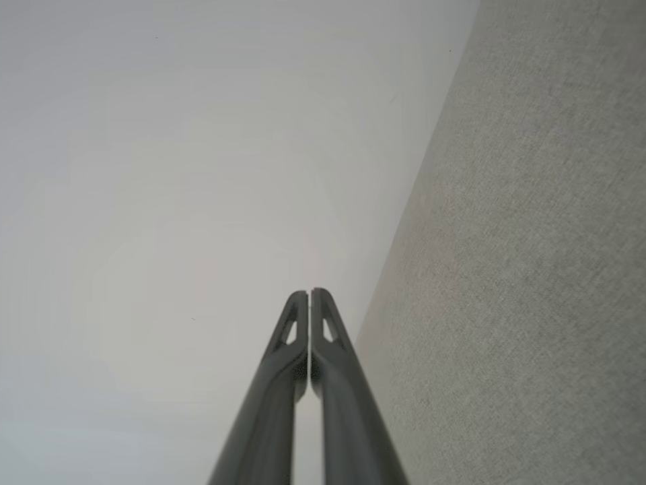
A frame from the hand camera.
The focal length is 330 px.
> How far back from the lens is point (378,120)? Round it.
Roughly 52 centimeters from the viewpoint.
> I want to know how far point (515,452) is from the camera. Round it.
Point (515,452) sits about 19 centimeters away.
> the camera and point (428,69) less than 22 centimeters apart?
No
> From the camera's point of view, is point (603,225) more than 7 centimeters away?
Yes
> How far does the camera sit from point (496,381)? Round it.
21 centimeters.
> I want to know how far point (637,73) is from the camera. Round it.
Estimated at 15 centimeters.
